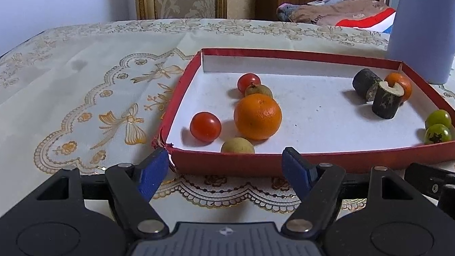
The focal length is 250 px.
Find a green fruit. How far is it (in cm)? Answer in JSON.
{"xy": [437, 134], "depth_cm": 18.9}
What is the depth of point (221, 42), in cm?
47.2
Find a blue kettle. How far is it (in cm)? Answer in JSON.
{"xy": [427, 33], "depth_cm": 33.1}
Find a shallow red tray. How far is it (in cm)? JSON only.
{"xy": [352, 138], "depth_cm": 23.1}
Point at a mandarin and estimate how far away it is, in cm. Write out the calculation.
Position in the image: (257, 114)
Edges: (233, 116), (281, 116)
Size in the image = 281 - 233 = 48 px
True size ≈ 4.4 cm
Distance from the camera = focal length × true size / size in the image = 250 × 4.4 / 48 = 22.9 cm
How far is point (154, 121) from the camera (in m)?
0.253
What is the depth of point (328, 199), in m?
0.072
